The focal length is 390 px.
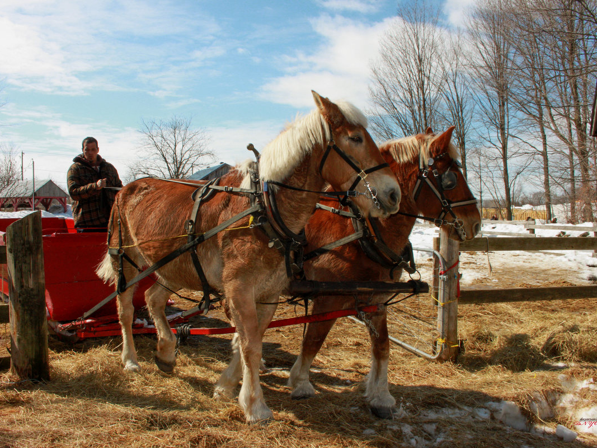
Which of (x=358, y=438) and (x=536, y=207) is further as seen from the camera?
(x=536, y=207)

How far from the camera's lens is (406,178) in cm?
352

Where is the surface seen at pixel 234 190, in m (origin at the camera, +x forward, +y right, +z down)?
(2.85, -0.47, -0.25)

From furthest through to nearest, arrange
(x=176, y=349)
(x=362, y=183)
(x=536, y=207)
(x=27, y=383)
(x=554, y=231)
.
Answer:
1. (x=536, y=207)
2. (x=554, y=231)
3. (x=176, y=349)
4. (x=27, y=383)
5. (x=362, y=183)

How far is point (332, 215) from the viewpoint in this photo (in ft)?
12.3

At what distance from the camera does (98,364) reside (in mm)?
3660

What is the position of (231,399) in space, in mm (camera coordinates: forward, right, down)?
(3256, -557, 1453)

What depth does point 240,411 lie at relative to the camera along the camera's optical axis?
295 cm

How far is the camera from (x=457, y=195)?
3.51 m

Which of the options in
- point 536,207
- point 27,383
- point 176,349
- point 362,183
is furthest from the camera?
point 536,207

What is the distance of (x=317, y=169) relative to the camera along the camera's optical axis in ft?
8.80

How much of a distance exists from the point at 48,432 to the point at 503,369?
4.00 meters

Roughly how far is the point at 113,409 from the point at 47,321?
207cm

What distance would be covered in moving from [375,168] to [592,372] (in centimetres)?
318

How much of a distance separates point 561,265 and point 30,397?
38.3ft

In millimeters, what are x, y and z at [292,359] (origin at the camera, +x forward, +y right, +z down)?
(4551, -65, 1561)

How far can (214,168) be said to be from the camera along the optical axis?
42.6 m

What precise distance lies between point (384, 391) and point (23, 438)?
2.54 metres

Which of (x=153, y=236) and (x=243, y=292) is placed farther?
(x=153, y=236)

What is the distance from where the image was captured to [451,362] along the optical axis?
424 centimetres

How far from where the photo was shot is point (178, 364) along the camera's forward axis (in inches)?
161

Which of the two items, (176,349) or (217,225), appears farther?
(176,349)

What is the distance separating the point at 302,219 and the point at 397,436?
65.9 inches
